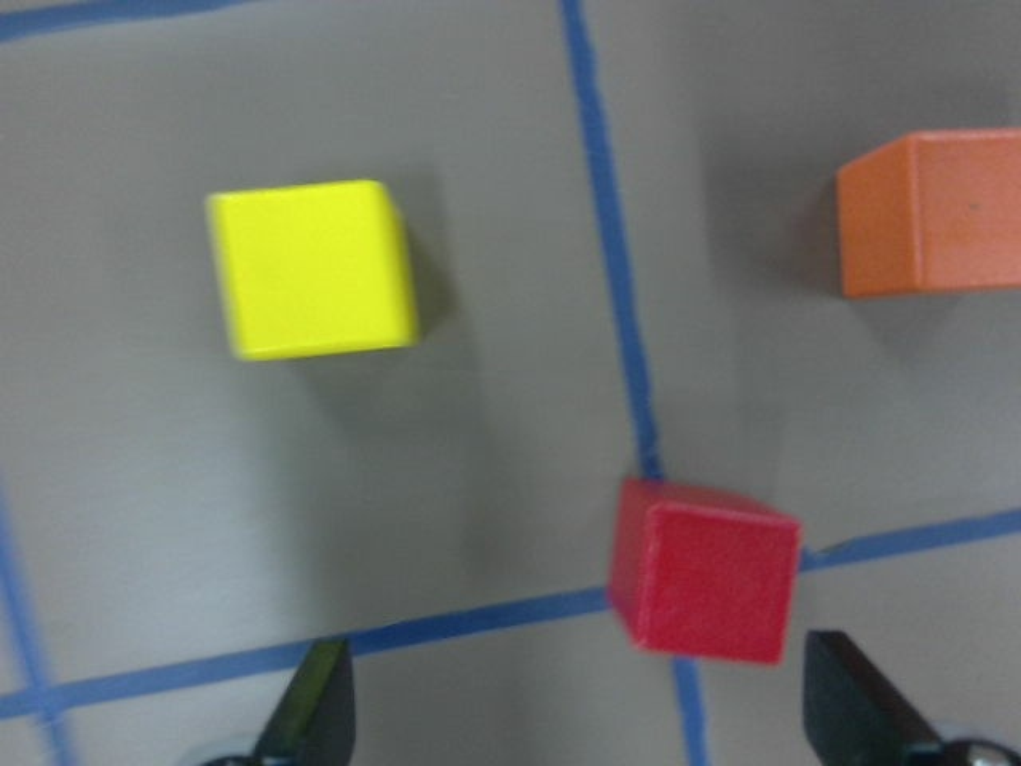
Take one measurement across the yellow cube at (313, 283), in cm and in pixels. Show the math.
Actual size ≈ 4.9 cm
Endpoints: (304, 186), (321, 353)
Size in pixels = √((321 − 304)² + (353 − 186)²) = 168 px
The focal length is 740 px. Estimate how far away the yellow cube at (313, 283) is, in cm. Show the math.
Distance = focal length × actual size / size in pixels = 740 × 4.9 / 168 = 21.6 cm
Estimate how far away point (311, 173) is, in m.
0.26
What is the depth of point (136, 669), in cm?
27.3
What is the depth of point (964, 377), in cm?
28.0
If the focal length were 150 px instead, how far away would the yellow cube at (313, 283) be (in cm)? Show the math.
Distance = focal length × actual size / size in pixels = 150 × 4.9 / 168 = 4.4 cm
